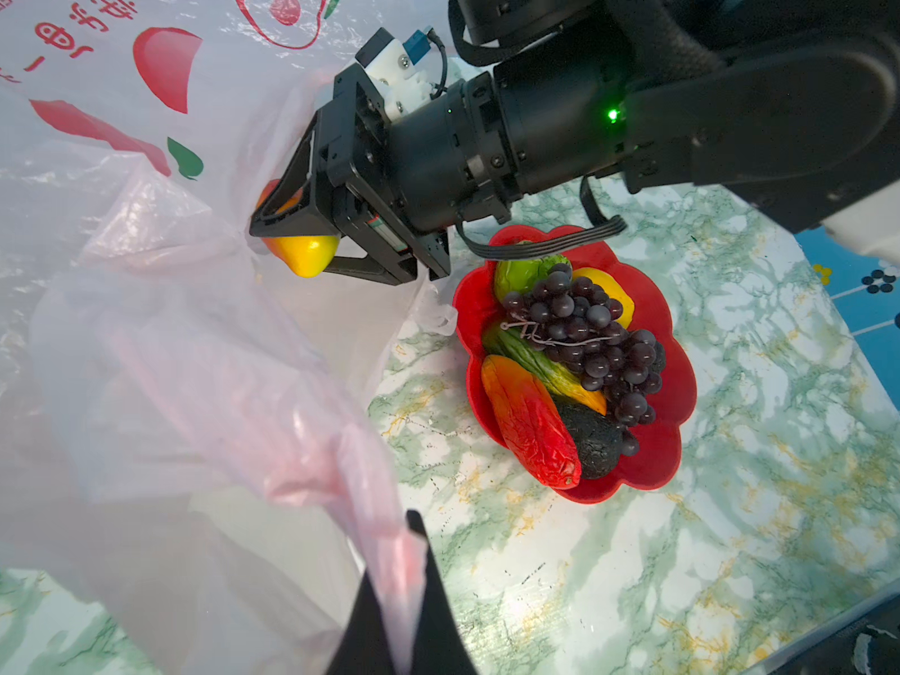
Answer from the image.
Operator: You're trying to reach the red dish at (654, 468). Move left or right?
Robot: Looks like right.
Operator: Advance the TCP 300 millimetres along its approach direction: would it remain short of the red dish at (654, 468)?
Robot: No.
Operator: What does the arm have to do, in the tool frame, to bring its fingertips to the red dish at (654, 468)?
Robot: Move the gripper 228 millimetres to the right, 176 millimetres down and 177 millimetres forward.
